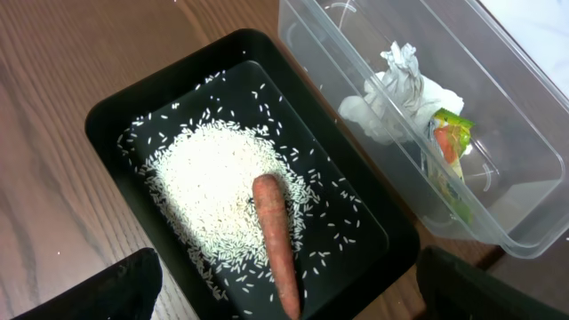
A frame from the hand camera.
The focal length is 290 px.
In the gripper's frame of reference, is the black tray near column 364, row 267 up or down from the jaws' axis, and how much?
14.2 centimetres down
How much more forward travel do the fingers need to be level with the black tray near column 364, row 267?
13.3 centimetres
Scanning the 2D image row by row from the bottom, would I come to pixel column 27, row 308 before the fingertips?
yes
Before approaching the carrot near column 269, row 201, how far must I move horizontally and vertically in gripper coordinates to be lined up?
1.5 centimetres left and 7.3 centimetres down
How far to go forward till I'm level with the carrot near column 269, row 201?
14.3 centimetres
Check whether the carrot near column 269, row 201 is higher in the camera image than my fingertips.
yes
